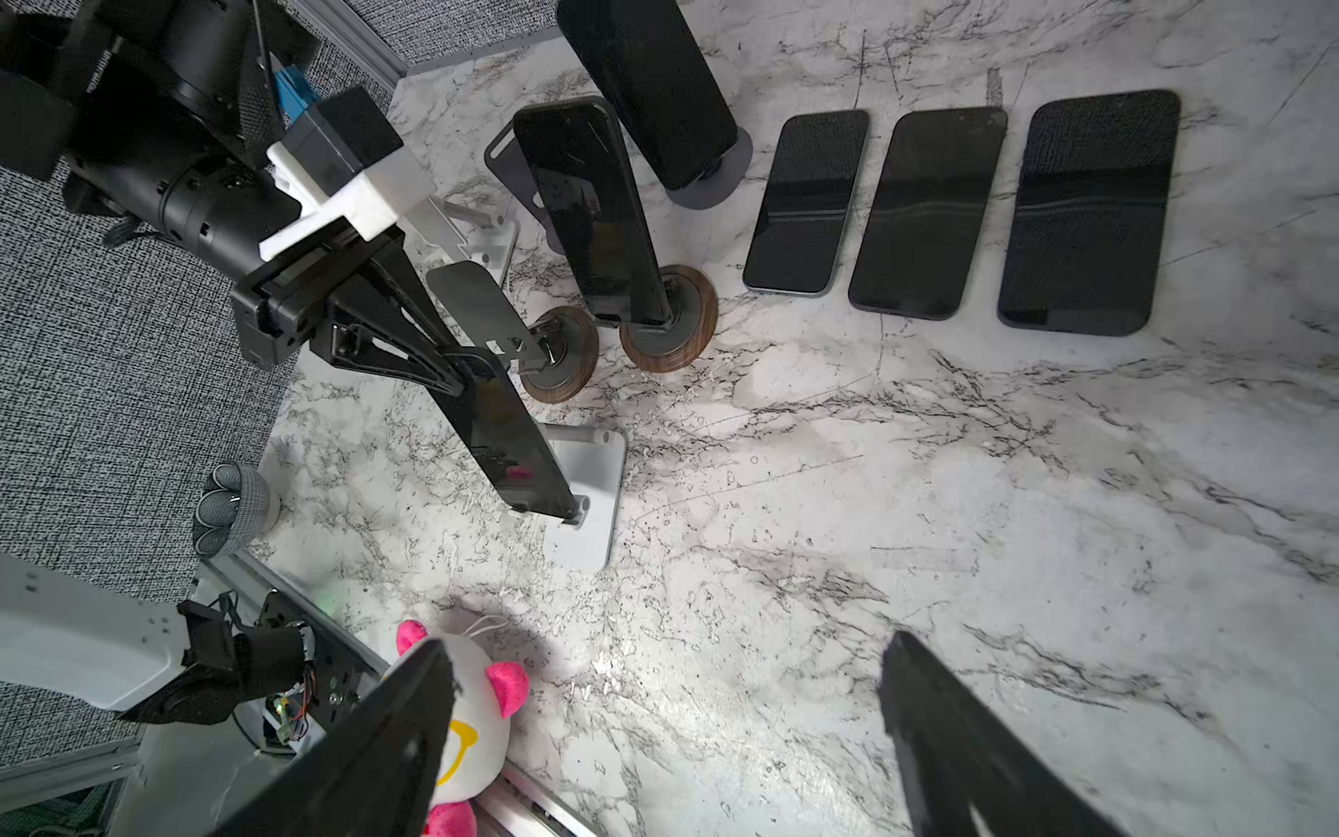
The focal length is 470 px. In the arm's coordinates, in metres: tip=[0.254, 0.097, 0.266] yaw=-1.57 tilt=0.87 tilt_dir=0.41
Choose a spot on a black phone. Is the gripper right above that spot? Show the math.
Black phone: pixel (569, 134)
Going straight down, the gripper lands at: (809, 593)
Gap right in the picture ≈ -0.084 m
Gap up in the picture ≈ 0.235 m
Picture right, in the arm's axes = (cos(yaw), sin(yaw)) = (cos(-1.57), sin(-1.57)) = (0.001, -1.000)
Picture up, in the arm's axes = (-sin(yaw), cos(yaw)) = (1.000, 0.001)
Move = gap right × picture right + gap up × picture up = -0.084 × (0.001, -1.000) + 0.235 × (1.000, 0.001) = (0.235, 0.084) m
Goal = tip + move = (0.254, 0.097) + (0.235, 0.084) = (0.489, 0.181) m
Distance to move = √(0.235² + 0.084²) = 0.250 m
Lined up (within 0.02 m)? 0.250 ≥ 0.02, so no
